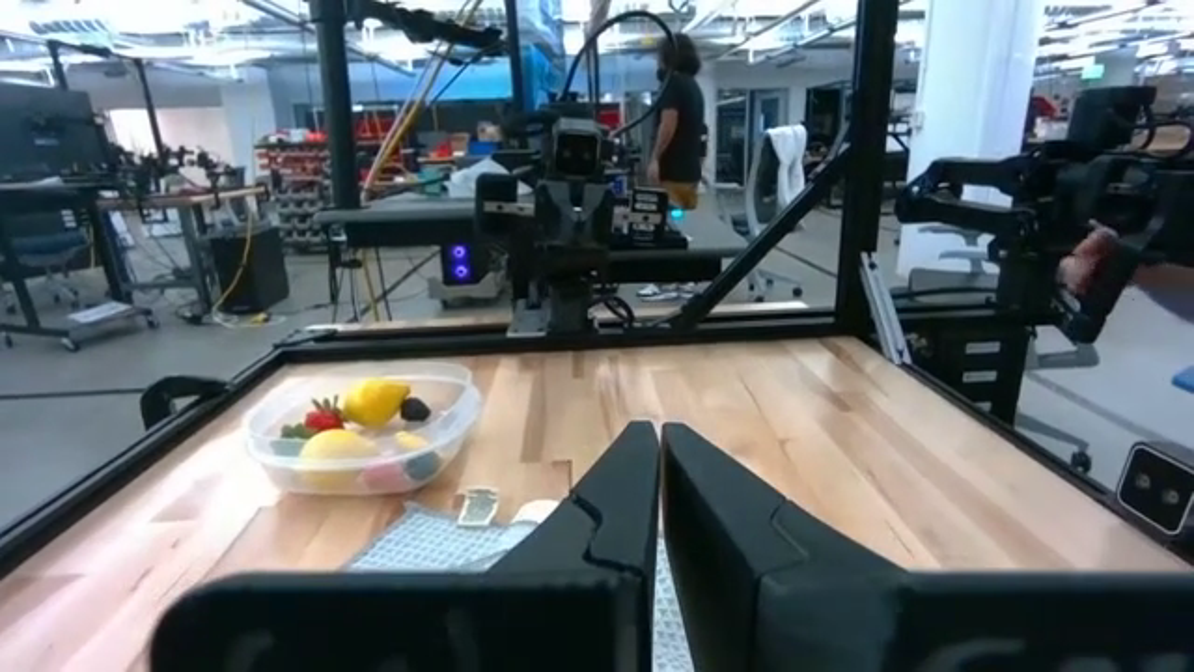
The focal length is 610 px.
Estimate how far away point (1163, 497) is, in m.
0.382
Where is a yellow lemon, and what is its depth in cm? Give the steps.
Pixel: (375, 398)
Edge pixels: (349, 391), (398, 410)
Span in pixels = sqrt((398 - 349)**2 + (410 - 391)**2) = 53 px
Real span ~ 4.4 cm
Distance = focal length * real span / span in pixels = 610 * 4.4 / 53 = 50.6 cm
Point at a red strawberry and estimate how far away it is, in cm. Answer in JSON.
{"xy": [321, 420], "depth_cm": 49.9}
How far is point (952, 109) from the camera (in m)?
3.054
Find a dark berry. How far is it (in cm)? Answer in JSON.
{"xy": [413, 411], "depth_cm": 52.9}
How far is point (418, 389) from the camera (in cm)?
55.5
